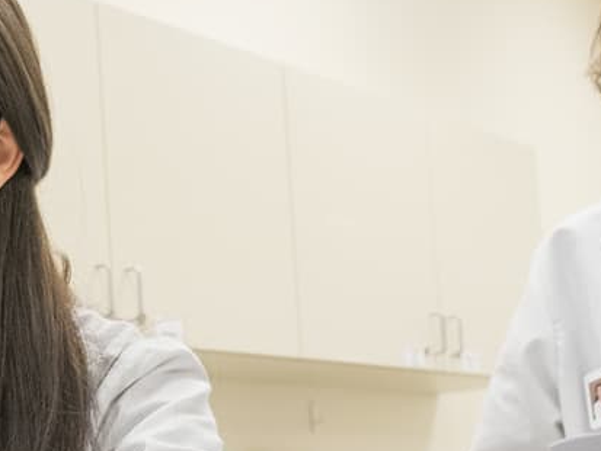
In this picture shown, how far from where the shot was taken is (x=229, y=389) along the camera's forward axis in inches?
165

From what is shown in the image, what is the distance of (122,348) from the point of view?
155 cm

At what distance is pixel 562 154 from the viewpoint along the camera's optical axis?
18.4 feet

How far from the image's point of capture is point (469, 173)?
4.58 m

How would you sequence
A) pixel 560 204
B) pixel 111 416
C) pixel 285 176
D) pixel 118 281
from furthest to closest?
pixel 560 204 > pixel 285 176 > pixel 118 281 > pixel 111 416

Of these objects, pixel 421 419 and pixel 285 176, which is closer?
pixel 285 176

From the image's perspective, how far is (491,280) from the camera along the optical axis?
463cm

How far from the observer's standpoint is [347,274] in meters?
4.03

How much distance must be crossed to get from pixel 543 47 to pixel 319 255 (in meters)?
1.93

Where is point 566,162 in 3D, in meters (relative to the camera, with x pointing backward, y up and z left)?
(-5.63, 0.21, -0.86)

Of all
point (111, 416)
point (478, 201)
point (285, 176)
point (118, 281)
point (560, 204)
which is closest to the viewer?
point (111, 416)

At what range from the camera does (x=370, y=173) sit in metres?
4.16

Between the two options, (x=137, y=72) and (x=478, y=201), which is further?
(x=478, y=201)

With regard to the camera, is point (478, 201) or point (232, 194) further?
point (478, 201)

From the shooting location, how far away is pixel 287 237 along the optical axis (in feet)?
12.5

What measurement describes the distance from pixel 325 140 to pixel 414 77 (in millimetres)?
951

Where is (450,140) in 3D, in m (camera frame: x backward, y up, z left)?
(-4.52, 0.23, -0.39)

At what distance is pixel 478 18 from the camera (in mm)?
5205

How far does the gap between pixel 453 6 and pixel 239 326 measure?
5.98ft

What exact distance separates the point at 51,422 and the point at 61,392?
41 mm

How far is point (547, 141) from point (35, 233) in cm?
411

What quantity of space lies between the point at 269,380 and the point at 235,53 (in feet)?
3.32

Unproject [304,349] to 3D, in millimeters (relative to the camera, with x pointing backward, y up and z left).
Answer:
(-3836, -285, -9)
